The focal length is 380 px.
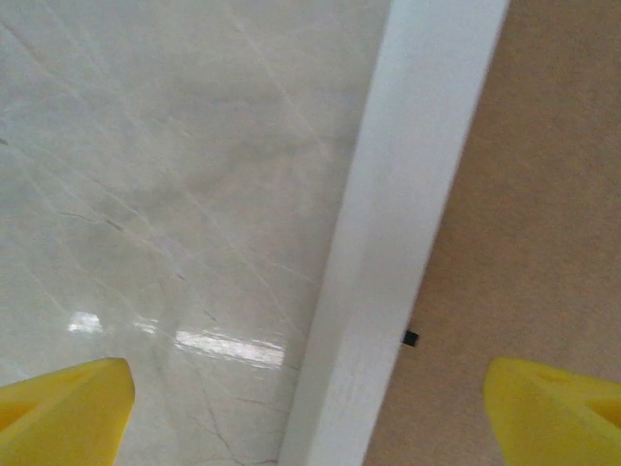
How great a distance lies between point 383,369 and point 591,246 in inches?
3.87

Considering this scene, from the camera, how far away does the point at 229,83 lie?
0.331ft

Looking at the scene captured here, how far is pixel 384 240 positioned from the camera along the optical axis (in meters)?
0.096

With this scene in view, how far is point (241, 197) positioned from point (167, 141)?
25mm

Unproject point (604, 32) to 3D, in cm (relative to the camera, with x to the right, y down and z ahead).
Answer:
(9.3, -6.3, 11.8)

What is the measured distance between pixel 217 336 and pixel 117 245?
0.041 meters

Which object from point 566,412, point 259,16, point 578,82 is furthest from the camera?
point 578,82

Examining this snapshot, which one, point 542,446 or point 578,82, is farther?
point 578,82

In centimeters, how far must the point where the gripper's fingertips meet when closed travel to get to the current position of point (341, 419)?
2.6

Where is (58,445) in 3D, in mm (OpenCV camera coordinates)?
(-44, 38, 67)

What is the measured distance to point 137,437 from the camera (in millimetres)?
127

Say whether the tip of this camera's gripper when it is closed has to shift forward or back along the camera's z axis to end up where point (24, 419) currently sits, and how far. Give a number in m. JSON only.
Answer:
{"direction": "back", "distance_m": 0.030}

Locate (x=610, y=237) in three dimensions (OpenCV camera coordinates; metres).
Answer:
(0.116, 0.001, 0.142)

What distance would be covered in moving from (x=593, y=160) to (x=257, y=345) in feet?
0.431

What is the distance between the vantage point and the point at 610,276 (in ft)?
0.486

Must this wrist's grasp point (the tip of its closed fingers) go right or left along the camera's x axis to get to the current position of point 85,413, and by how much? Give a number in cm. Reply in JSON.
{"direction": "left", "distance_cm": 4.5}

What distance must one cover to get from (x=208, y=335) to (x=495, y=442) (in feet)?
0.436

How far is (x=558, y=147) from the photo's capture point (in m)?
0.126

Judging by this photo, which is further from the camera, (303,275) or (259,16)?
(303,275)

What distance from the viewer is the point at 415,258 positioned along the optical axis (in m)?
0.099

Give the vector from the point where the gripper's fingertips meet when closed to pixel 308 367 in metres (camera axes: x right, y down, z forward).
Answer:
(0.000, 0.008, 0.031)

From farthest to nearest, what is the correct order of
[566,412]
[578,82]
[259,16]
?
[578,82]
[259,16]
[566,412]

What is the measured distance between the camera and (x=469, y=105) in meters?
0.090

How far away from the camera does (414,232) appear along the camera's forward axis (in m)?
0.097

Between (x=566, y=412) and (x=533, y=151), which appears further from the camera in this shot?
(x=533, y=151)

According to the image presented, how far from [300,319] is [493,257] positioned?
2.82 inches

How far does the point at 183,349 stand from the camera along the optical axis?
0.121m
